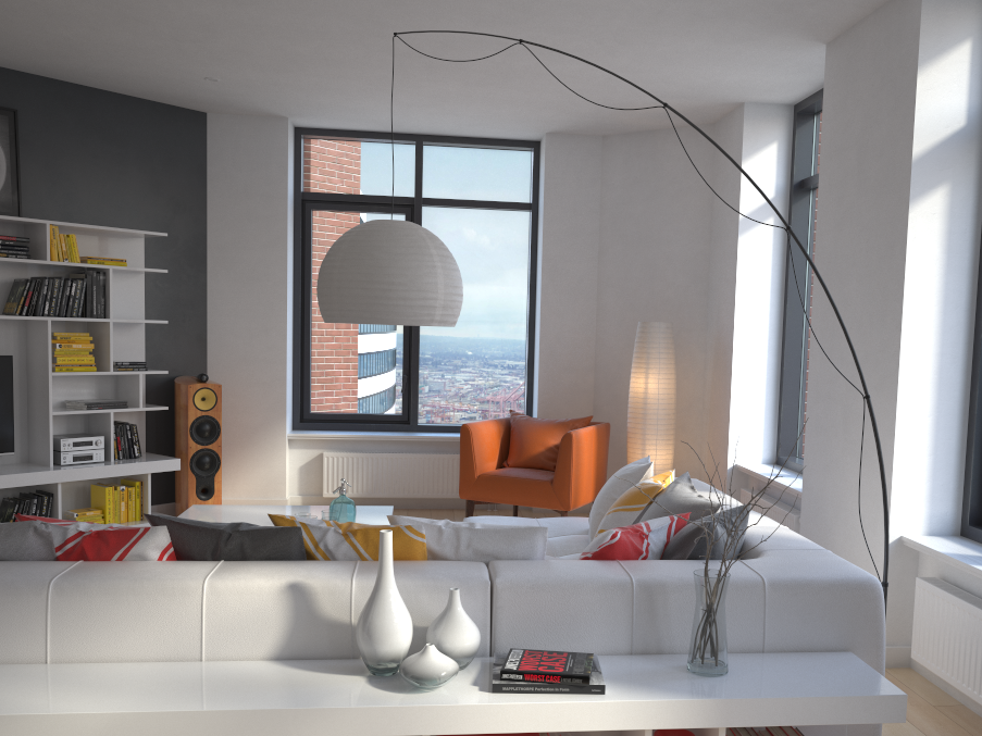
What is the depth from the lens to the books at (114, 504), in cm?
654.1
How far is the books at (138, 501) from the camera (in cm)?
667.8
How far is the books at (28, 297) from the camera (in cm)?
605.8
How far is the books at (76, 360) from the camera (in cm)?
634.4
